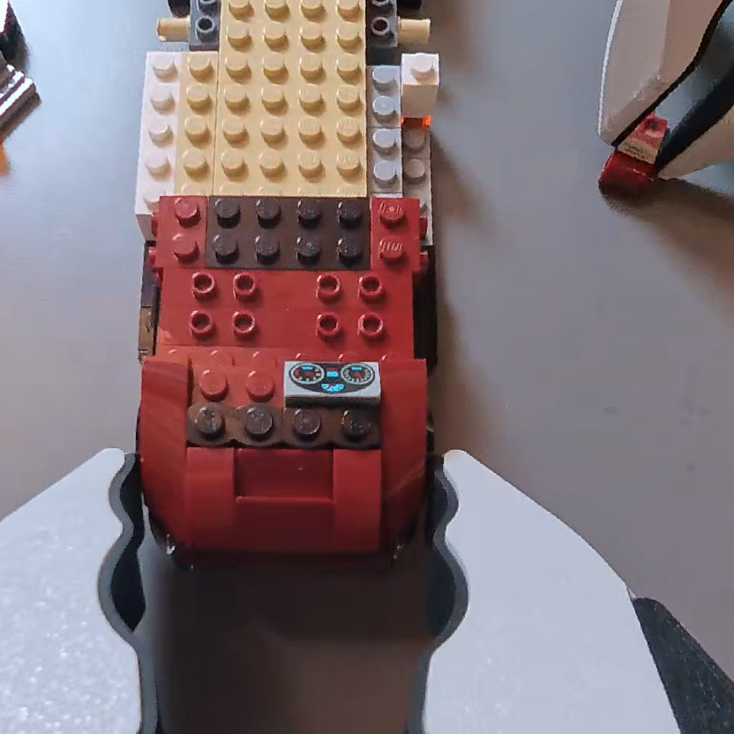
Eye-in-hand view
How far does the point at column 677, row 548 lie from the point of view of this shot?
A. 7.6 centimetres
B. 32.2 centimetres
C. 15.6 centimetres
C.
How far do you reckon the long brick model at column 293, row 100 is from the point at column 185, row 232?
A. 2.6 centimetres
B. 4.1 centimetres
B.
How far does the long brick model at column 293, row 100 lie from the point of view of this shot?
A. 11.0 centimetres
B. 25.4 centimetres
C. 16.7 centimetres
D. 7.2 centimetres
C.
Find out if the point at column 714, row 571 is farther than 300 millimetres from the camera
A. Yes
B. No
B.
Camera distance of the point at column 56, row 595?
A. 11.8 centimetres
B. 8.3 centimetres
B.
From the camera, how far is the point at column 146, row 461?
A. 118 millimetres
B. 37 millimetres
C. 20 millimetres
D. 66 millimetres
A.
